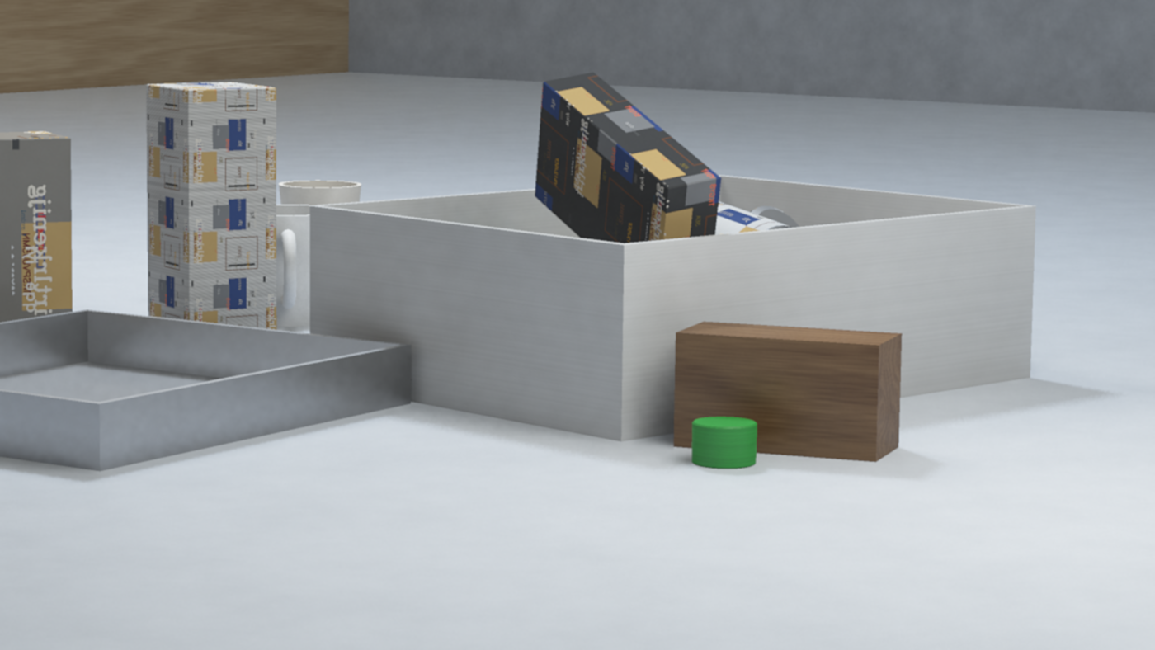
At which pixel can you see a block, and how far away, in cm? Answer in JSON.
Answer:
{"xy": [793, 387], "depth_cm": 180.2}

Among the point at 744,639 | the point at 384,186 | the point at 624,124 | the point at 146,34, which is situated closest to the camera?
the point at 744,639

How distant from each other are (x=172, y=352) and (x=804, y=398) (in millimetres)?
497

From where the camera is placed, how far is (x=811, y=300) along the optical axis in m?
1.955

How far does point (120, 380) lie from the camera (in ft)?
6.695

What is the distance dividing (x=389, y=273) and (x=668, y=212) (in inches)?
8.06

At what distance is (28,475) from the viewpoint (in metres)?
1.716

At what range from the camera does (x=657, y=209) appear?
1.908m

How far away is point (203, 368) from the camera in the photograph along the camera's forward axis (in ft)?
6.778

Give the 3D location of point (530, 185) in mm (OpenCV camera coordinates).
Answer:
(-55, -162, 3542)

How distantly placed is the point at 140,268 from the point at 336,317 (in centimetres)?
69.4

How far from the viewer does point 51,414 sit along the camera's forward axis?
5.732 feet

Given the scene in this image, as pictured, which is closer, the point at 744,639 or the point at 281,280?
the point at 744,639

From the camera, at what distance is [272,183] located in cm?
222.9

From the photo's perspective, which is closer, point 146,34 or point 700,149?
point 700,149

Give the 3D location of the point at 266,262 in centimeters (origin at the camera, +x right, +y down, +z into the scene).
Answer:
(-22.8, -4.6, 223.4)

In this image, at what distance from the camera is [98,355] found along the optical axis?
2117 mm

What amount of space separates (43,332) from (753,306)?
503 mm
